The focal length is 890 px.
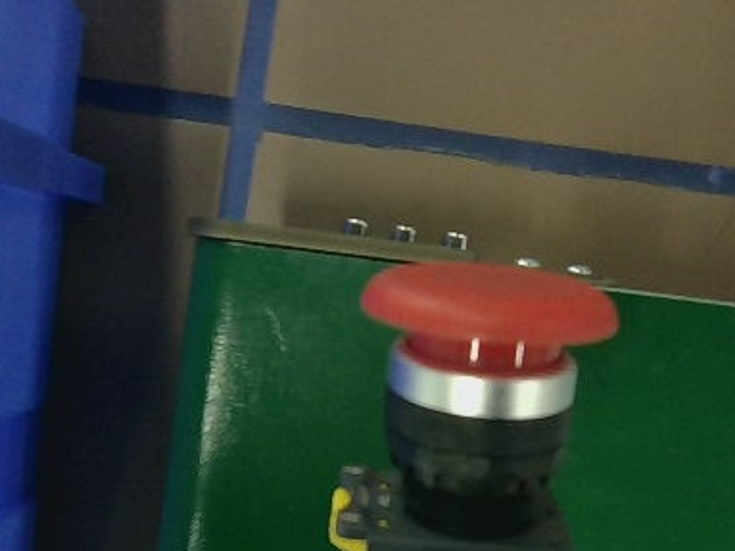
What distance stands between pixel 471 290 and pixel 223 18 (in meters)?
0.217

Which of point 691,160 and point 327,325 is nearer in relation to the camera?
point 327,325

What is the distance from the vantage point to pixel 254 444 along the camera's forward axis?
9.48 inches

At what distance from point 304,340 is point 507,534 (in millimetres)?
117

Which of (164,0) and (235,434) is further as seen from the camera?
(164,0)

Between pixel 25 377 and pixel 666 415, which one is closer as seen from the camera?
pixel 666 415

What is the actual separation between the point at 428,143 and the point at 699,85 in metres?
0.096

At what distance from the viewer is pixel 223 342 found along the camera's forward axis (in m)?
0.242

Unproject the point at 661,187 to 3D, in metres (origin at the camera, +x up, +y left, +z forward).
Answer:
(0.031, -0.103, 0.314)

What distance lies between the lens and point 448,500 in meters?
0.134

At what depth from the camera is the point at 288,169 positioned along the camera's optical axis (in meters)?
0.316

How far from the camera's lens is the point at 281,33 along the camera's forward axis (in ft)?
1.040

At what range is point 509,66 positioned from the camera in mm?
315

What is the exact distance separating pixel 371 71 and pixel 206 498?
159mm

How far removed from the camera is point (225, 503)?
0.788ft

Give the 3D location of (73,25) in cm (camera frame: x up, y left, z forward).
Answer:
(8.2, 9.7, 30.3)

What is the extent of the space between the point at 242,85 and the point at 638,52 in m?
0.138

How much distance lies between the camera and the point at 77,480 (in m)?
0.315

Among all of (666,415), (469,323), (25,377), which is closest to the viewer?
(469,323)

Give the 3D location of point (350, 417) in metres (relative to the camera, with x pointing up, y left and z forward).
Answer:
(-0.039, 0.005, 0.241)

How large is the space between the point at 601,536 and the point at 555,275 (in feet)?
0.398

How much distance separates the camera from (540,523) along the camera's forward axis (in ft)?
0.446

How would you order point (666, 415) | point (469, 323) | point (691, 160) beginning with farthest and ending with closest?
point (691, 160)
point (666, 415)
point (469, 323)
